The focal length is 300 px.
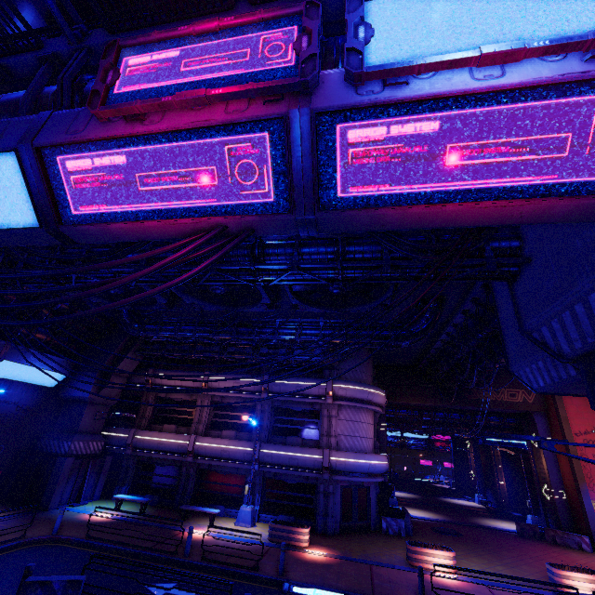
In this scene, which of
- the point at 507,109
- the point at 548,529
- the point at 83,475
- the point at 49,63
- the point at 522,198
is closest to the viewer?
the point at 507,109

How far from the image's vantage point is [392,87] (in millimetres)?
4137

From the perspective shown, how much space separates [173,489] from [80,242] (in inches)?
873

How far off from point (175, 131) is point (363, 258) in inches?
222

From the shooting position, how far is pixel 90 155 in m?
5.21

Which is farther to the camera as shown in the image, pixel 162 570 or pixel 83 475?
pixel 83 475

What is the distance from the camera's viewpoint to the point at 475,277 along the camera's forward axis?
326 inches

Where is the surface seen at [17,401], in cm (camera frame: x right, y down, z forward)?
(-1833, 678, 1945)

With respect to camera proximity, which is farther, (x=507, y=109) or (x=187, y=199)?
(x=187, y=199)

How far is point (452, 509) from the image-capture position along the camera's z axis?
31094 millimetres

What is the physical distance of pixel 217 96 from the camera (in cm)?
436

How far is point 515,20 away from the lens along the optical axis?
375 cm

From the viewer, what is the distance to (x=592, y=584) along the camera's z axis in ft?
43.4

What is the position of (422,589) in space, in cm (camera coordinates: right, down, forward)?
(476, 1113, 1132)

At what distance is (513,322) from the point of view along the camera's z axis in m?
10.9

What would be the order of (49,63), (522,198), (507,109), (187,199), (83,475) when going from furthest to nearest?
(83,475) > (49,63) > (187,199) > (522,198) > (507,109)

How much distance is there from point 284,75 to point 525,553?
28020 mm

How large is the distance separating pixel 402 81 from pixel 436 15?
3.28 ft

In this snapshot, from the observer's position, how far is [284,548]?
41.5 ft

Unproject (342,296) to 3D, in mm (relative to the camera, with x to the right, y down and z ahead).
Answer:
(2228, -69, 14703)

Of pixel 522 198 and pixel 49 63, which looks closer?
pixel 522 198

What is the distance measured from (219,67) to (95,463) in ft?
84.9

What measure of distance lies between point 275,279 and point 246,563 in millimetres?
13021
